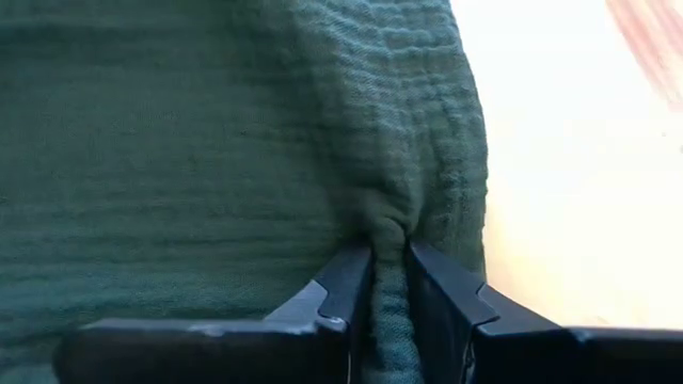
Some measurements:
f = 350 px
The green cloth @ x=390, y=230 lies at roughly 3.8in from the camera.
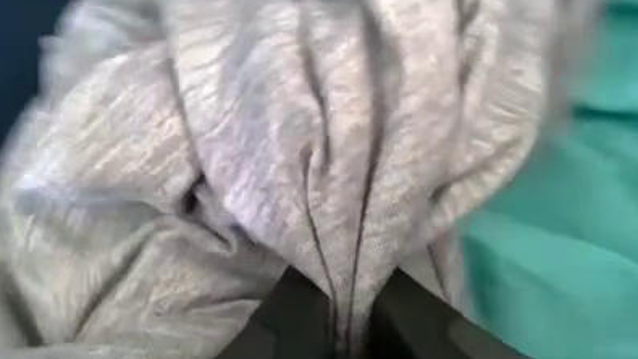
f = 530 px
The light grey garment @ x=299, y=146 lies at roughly 3.7in from the camera.
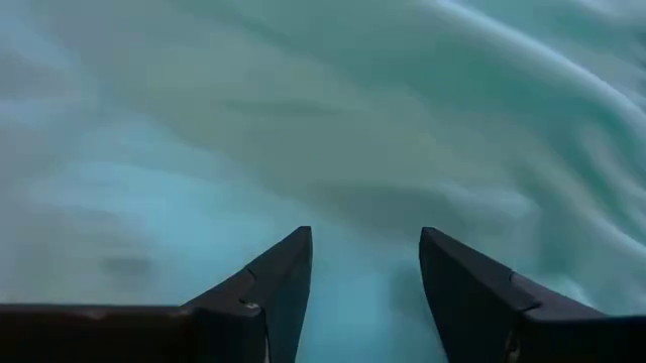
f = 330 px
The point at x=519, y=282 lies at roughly 2.6in from the camera.
